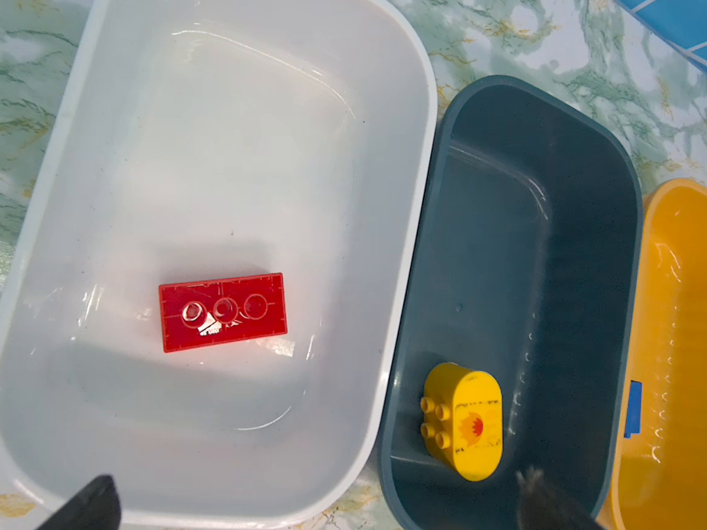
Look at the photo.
Question: Would you be wrong to say the dark teal container seen at [530, 228] is in neither the centre nor the left of the picture?
A. yes
B. no
Answer: B. no

Question: Sweeping your eyes across from the right edge, would the red lego brick seen at [212, 311] be seen before or after the midpoint?
A. after
B. before
Answer: A. after

Question: Would an arrow drawn from the gripper pointing toward the red lego brick seen at [212, 311] aim to the right or left?
A. right
B. left
Answer: B. left

